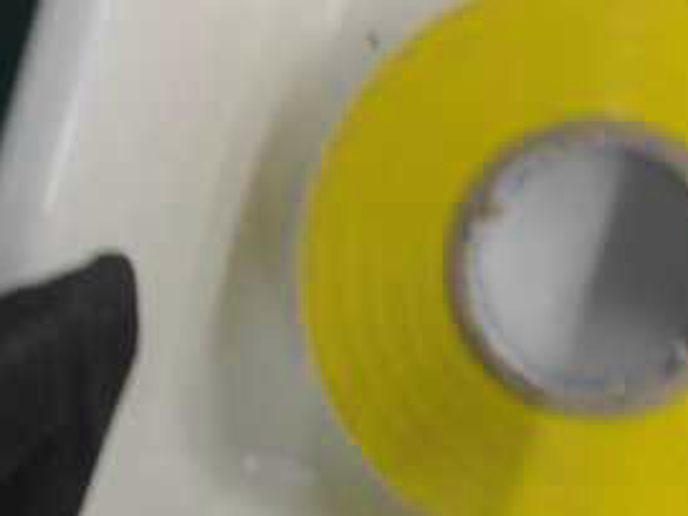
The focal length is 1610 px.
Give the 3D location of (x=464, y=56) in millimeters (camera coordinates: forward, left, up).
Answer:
(200, -15, 25)

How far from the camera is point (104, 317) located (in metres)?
0.154

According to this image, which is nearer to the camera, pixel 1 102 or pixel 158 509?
pixel 158 509

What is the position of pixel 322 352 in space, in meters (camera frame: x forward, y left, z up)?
(0.202, 0.003, -0.012)

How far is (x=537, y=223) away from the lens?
199 millimetres

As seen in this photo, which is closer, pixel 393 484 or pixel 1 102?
pixel 393 484

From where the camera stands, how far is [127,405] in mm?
211

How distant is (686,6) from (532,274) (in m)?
0.038

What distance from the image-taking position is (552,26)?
199 mm

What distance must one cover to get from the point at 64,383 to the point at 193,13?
2.96 inches

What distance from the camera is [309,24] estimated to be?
0.719ft

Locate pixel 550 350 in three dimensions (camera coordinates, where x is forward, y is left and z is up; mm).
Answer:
(199, -25, -11)

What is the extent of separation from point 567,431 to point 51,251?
0.217 feet

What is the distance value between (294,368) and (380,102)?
41mm

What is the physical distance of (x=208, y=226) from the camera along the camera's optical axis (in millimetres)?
217

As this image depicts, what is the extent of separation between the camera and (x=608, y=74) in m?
0.197

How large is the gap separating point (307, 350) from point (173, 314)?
0.019 meters

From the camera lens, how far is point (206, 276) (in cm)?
21.9

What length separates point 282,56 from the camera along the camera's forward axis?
0.218m

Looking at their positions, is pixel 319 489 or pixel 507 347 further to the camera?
pixel 319 489
